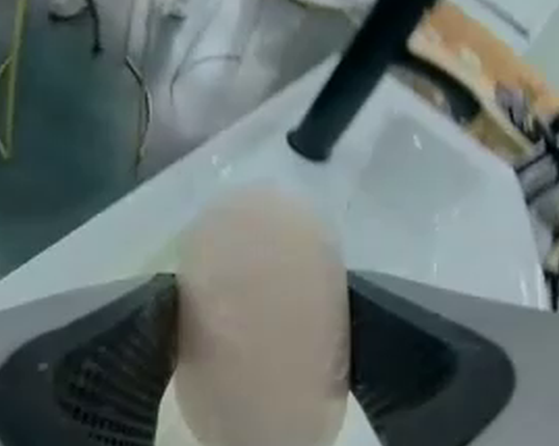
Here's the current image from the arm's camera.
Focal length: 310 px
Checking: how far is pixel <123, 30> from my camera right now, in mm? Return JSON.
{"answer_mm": 951}

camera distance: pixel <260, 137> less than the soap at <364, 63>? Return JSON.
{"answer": false}

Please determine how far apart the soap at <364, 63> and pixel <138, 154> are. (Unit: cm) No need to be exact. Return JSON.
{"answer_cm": 70}

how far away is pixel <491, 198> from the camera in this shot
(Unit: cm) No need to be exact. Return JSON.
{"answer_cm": 46}

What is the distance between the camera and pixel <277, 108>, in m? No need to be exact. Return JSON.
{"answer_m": 0.29}

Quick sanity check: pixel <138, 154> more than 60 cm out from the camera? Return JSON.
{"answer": true}

